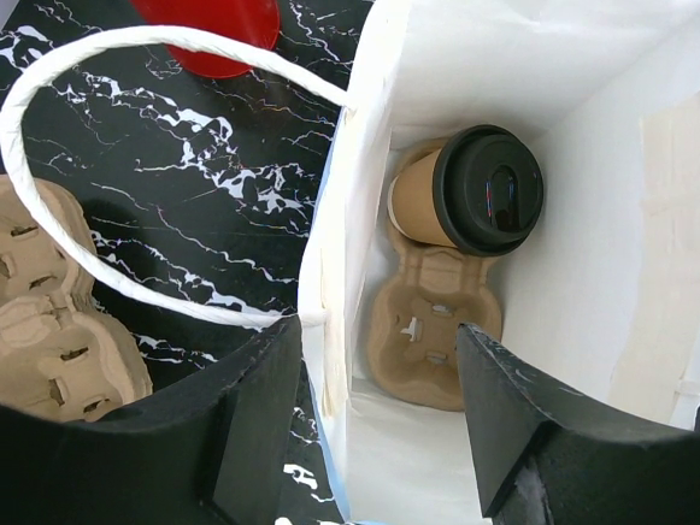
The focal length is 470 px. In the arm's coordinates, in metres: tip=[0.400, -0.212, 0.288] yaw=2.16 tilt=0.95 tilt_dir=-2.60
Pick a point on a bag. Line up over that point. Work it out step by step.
Bag: at (611, 74)
Where the gripper would land: (363, 317)
Error right in the picture ≈ 0.118 m
Error up in the picture ≈ 0.126 m
Picture right, in the arm's axes = (cos(yaw), sin(yaw)) = (cos(2.16), sin(2.16)) = (-0.556, 0.831)
Picture up, in the arm's axes = (-sin(yaw), cos(yaw)) = (-0.831, -0.556)
Move = error right × picture right + error up × picture up = 0.118 × (-0.556, 0.831) + 0.126 × (-0.831, -0.556) = (-0.170, 0.028) m
Target = tip + move = (0.400, -0.212) + (-0.170, 0.028) = (0.230, -0.184) m
Length of the move = √((-0.170)² + 0.028²) = 0.172 m
Already lined up (within 0.02 m)? 0.172 ≥ 0.02, so no
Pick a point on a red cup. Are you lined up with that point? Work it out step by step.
Red cup: at (236, 9)
Where the gripper would land: (363, 317)
Error right in the picture ≈ -0.099 m
Error up in the picture ≈ 0.228 m
Picture right, in the arm's axes = (cos(yaw), sin(yaw)) = (cos(2.16), sin(2.16)) = (-0.556, 0.831)
Picture up, in the arm's axes = (-sin(yaw), cos(yaw)) = (-0.831, -0.556)
Move = error right × picture right + error up × picture up = -0.099 × (-0.556, 0.831) + 0.228 × (-0.831, -0.556) = (-0.134, -0.209) m
Target = tip + move = (0.400, -0.212) + (-0.134, -0.209) = (0.266, -0.421) m
Length of the move = √((-0.134)² + (-0.209)²) = 0.248 m
Lined up (within 0.02 m)? 0.248 ≥ 0.02, so no
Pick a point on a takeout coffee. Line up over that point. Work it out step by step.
Takeout coffee: at (470, 198)
Where the gripper would land: (363, 317)
Error right in the picture ≈ 0.063 m
Error up in the picture ≈ 0.078 m
Picture right, in the arm's axes = (cos(yaw), sin(yaw)) = (cos(2.16), sin(2.16)) = (-0.556, 0.831)
Picture up, in the arm's axes = (-sin(yaw), cos(yaw)) = (-0.831, -0.556)
Move = error right × picture right + error up × picture up = 0.063 × (-0.556, 0.831) + 0.078 × (-0.831, -0.556) = (-0.100, 0.009) m
Target = tip + move = (0.400, -0.212) + (-0.100, 0.009) = (0.300, -0.203) m
Length of the move = √((-0.100)² + 0.009²) = 0.100 m
Already lined up (within 0.02 m)? 0.100 ≥ 0.02, so no
